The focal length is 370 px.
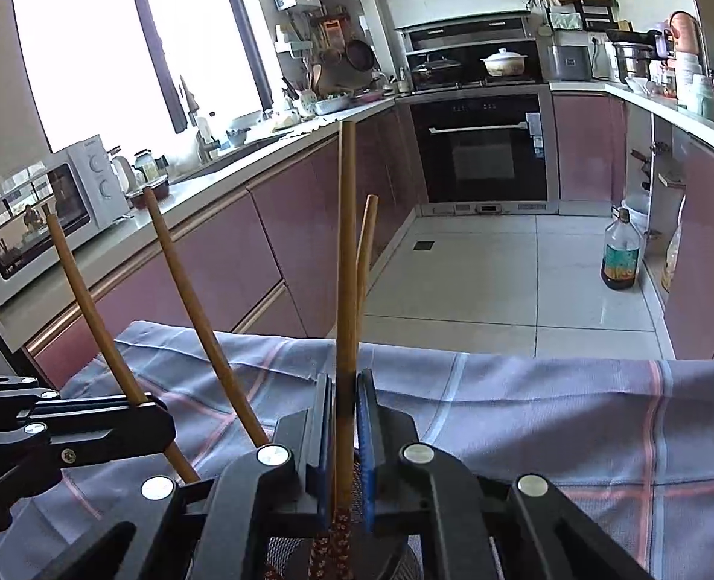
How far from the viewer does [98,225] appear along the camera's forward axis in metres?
0.748

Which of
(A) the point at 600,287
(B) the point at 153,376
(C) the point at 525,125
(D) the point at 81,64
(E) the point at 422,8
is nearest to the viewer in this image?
(B) the point at 153,376

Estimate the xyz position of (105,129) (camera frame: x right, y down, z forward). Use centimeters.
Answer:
(-98.8, -64.5, 111.9)

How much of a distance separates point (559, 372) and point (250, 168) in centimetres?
96.9

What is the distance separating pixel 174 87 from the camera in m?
1.381

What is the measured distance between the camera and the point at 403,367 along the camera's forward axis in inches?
12.04

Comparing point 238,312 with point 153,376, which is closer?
point 153,376

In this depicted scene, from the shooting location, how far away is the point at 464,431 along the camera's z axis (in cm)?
23.6

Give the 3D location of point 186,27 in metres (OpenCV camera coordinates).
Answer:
(-0.855, -1.357, 1.398)

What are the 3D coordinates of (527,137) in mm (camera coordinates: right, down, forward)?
(952, -838, 1776)

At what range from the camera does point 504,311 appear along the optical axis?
1.429 m

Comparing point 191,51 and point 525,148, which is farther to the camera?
point 525,148

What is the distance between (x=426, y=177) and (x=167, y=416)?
88.76 inches

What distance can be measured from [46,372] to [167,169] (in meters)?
1.038

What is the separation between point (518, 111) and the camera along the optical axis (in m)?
1.716

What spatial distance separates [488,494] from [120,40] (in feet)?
6.031

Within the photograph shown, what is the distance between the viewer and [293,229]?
1.186 meters

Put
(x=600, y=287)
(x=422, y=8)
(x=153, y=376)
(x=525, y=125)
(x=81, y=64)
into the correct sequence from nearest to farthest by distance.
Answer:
(x=153, y=376), (x=81, y=64), (x=600, y=287), (x=525, y=125), (x=422, y=8)

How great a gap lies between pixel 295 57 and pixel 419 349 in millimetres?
2205

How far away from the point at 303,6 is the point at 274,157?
1.588 m

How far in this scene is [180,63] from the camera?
1.418m

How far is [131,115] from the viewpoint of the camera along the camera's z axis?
4.002 ft

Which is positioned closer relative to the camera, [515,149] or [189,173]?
[189,173]
